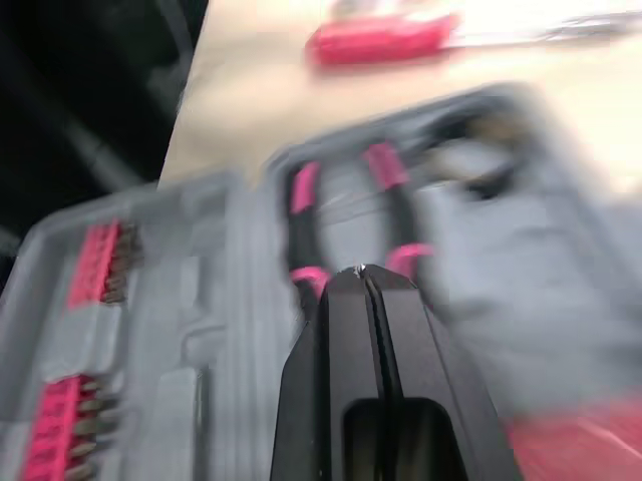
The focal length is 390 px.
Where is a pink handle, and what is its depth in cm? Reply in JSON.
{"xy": [381, 39], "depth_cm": 23.0}
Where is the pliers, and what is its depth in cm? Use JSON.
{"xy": [402, 215], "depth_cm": 16.2}
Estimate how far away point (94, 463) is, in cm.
13.8
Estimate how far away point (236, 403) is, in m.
0.135
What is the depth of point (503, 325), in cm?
13.3
